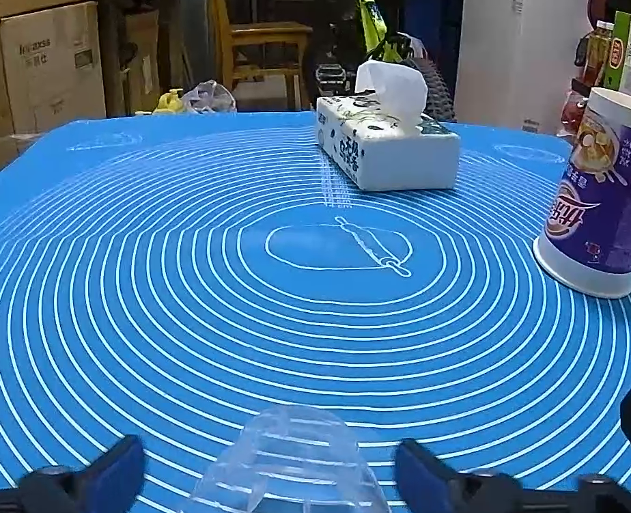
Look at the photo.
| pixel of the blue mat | x=149, y=286 |
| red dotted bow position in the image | Not in frame. |
